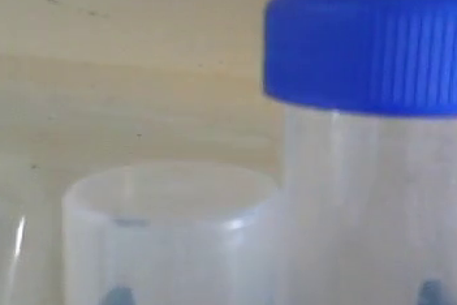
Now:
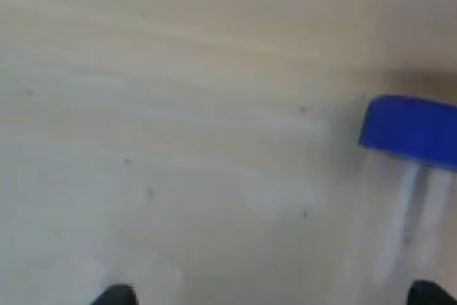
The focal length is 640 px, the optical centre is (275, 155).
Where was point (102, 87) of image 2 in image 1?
[191, 124]
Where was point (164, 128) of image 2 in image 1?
[242, 154]
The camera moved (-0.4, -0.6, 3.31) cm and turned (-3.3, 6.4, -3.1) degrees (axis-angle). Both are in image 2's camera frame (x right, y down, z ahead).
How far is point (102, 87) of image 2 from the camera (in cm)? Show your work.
Same point in image 1: (191, 124)
Lens distortion: small
Corrected for the turn = (191, 124) rotated by (3.3, -6.4, 3.1) degrees = (119, 79)
Parallax in x = 119 - 102 = 17 px
Pixels from centre = 119 - 275 = -156 px
Depth = (focal length * move right - pixels from centre * move ahead) / parallax = (640 * (-0.4) - (-156) * 3.31) / 17 = (-256 - (-516.36)) / 17 = 260.36 / 17 = 15.3 cm
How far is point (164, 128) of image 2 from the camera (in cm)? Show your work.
Same point in image 1: (242, 154)
Lens distortion: small
Corrected for the turn = (242, 154) rotated by (3.3, -6.4, 3.1) degrees = (171, 113)
Parallax in y = 113 - 128 = -15 px
Pixels from centre = 113 - 155 = -42 px
Depth = (focal length * move down - pixels from centre * move ahead) / parallax = (640 * (-0.6) - (-42) * 3.31) / (-15) = (-384 - (-139.02)) / (-15) = -244.98 / (-15) = 16.3 cm
